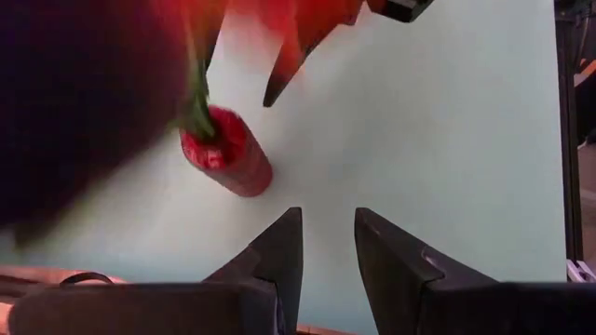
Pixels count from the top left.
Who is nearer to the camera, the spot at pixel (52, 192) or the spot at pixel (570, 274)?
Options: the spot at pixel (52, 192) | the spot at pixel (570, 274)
the spot at pixel (570, 274)
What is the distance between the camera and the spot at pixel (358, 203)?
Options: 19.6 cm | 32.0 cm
32.0 cm
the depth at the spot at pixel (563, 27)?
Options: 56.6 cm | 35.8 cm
35.8 cm
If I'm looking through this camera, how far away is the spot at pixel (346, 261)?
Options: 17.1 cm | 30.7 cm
30.7 cm
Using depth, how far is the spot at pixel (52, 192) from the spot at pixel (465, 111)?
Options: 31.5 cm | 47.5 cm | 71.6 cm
47.5 cm
